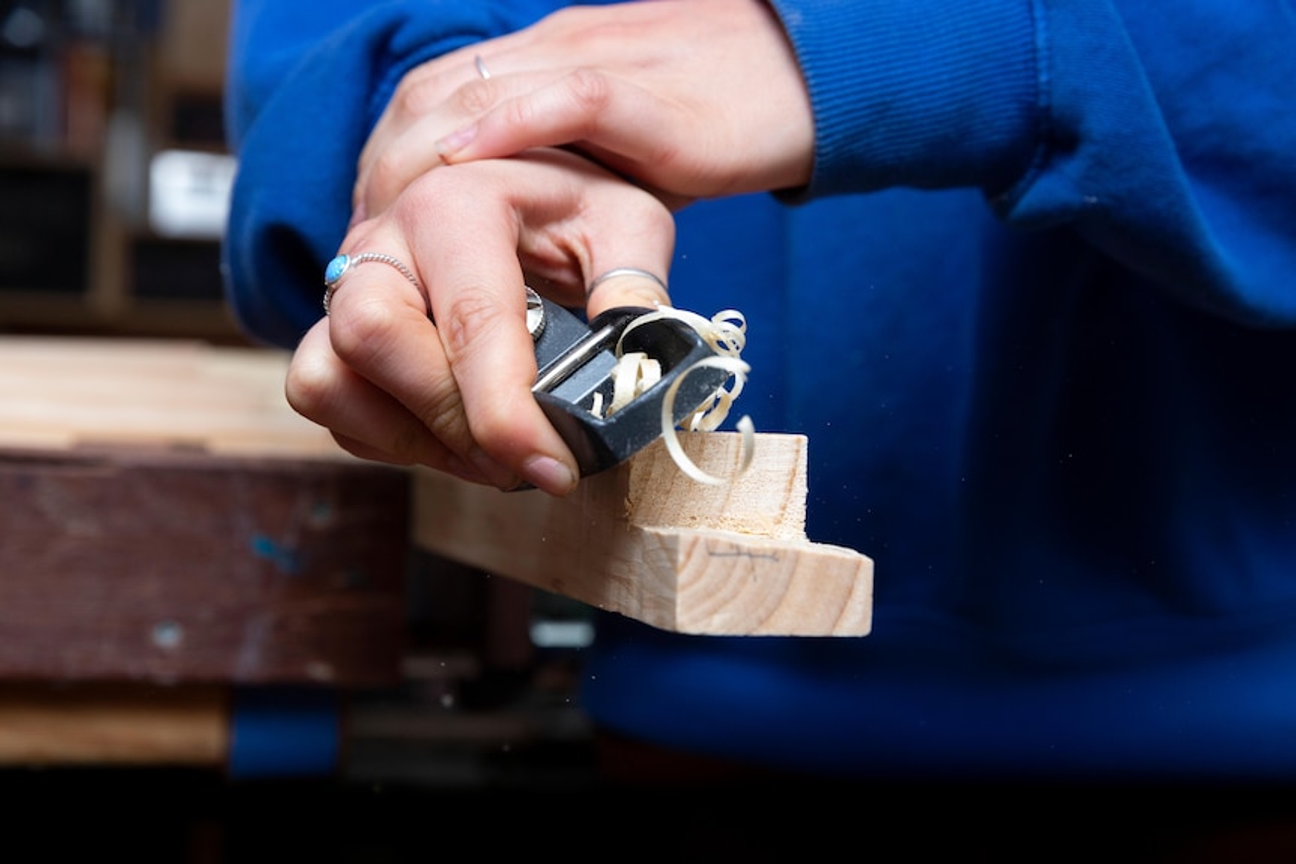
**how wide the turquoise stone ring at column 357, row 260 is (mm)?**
20

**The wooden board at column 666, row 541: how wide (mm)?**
41

